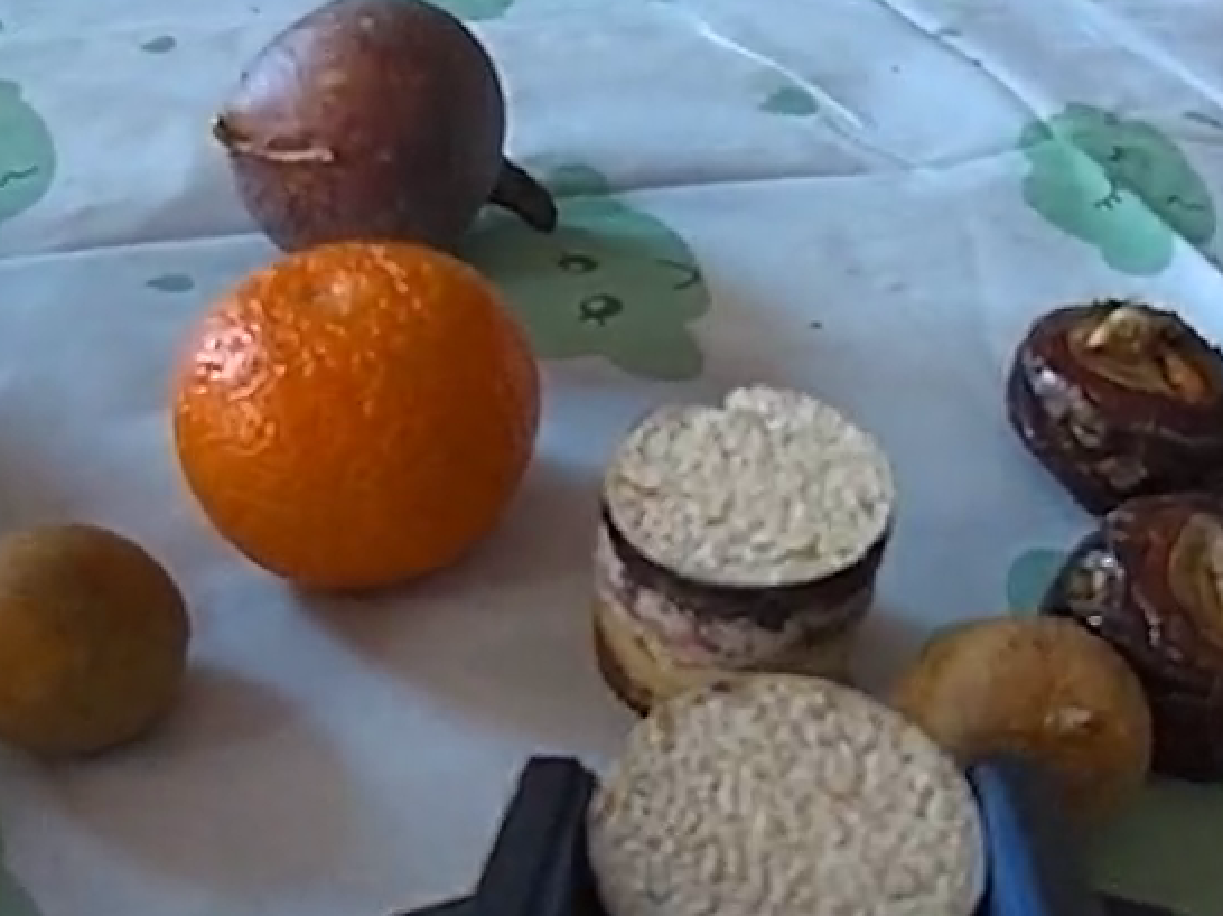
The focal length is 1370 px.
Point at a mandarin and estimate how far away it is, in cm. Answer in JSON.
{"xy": [355, 399], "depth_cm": 15.0}
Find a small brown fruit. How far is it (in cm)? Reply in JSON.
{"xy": [57, 621], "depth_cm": 13.0}
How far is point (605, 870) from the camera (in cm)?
10.6
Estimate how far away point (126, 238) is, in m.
0.221
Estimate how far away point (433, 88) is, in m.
0.203
